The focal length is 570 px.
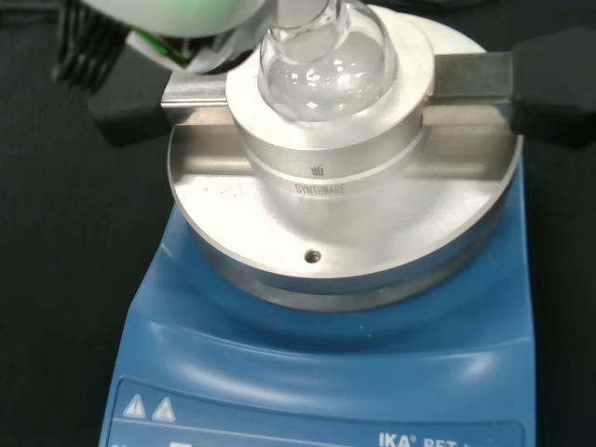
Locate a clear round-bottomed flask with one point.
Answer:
(321, 56)

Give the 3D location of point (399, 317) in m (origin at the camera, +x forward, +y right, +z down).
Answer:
(0.225, 0.039, 0.037)

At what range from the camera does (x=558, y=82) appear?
200 mm

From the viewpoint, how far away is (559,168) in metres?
0.315

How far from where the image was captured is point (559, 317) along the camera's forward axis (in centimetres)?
27.0

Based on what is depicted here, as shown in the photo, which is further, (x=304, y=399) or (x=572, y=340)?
(x=572, y=340)

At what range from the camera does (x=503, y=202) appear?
0.729 ft

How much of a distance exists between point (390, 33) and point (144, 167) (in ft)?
0.656

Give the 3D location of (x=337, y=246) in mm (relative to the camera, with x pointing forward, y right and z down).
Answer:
(211, 14, 8)

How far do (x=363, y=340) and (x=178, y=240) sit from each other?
98 mm

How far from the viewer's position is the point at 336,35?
0.622 ft

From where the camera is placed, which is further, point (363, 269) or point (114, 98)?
point (114, 98)

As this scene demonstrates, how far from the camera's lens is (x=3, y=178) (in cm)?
37.8

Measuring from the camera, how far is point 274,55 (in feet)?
0.657

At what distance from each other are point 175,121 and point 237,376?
0.109m

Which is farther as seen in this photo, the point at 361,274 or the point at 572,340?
the point at 572,340

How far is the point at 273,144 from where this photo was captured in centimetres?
20.5

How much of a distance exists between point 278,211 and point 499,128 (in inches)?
3.63
